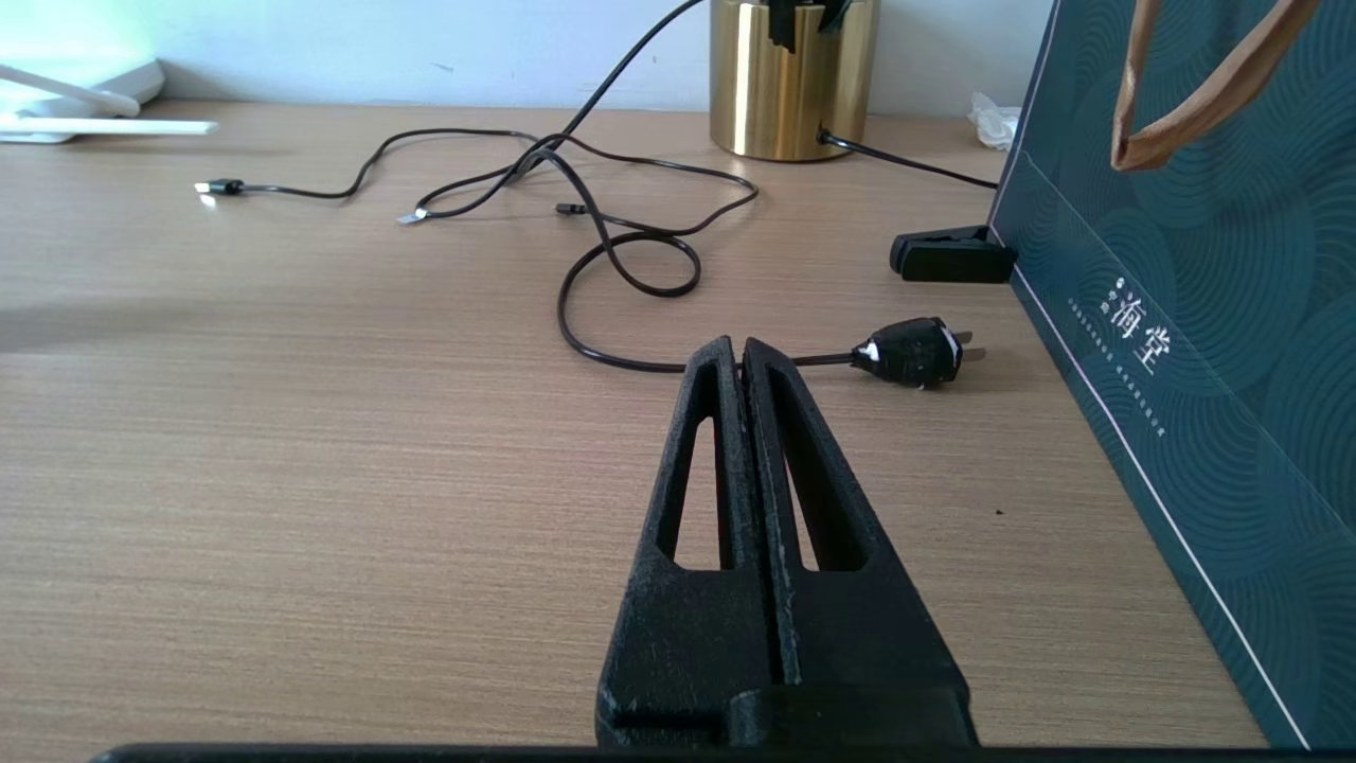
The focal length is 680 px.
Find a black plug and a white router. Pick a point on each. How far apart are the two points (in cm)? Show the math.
Black plug: at (911, 353), depth ≈ 29.1 cm
White router: at (68, 96), depth ≈ 50.9 cm
Difference in the image plane ≈ 59.8 cm
Depth difference = 50.9 - 29.1 = 21.8 cm
Straight-line distance = √(difference in the image plane² + depth difference²) = √(59.8² + 21.8²) = 63.6 cm
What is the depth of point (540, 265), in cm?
38.0
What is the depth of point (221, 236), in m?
0.41
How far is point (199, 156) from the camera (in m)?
0.51
